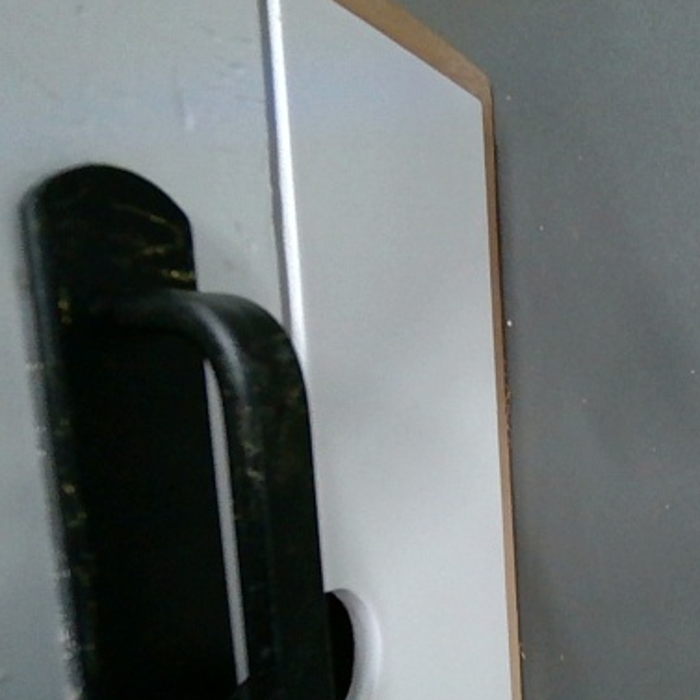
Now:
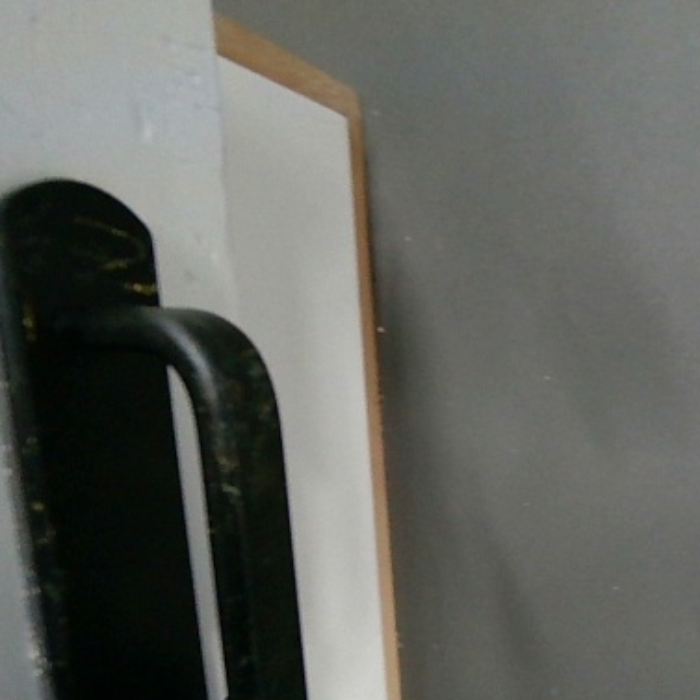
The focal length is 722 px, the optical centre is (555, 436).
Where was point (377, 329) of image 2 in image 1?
[506, 322]
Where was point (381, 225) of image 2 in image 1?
[511, 214]
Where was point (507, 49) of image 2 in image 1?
[654, 25]
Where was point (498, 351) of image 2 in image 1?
[637, 345]
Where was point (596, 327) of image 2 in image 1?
out of view
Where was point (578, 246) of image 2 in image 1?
out of view
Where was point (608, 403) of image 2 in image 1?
out of view
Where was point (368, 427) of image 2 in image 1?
[495, 426]
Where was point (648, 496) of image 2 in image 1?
out of view
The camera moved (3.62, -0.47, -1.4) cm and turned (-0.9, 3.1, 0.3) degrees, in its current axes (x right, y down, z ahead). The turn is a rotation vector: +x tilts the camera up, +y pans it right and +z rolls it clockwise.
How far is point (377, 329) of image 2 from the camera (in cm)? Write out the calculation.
Same point in image 1: (506, 322)
Lens distortion: small
Corrected for the turn = (506, 322) rotated by (0.9, -3.1, -0.3) degrees = (466, 310)
Disparity in x = 466 − 377 = 89 px
Pixels from centre = 466 − 555 = -89 px
Depth = (focal length × move right − pixels from centre × move ahead) / disparity = (722 × 3.62 − (-89) × (-1.4)) / 89 = (2613.64 − 124.6) / 89 = 2489.04 / 89 = 28.0 cm
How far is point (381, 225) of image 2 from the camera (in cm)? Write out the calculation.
Same point in image 1: (511, 214)
Lens distortion: small
Corrected for the turn = (511, 214) rotated by (0.9, -3.1, -0.3) degrees = (470, 201)
Disparity in x = 470 − 381 = 89 px
Pixels from centre = 470 − 555 = -85 px
Depth = (focal length × move right − pixels from centre × move ahead) / disparity = (722 × 3.62 − (-85) × (-1.4)) / 89 = (2613.64 − 119) / 89 = 2494.64 / 89 = 28.0 cm
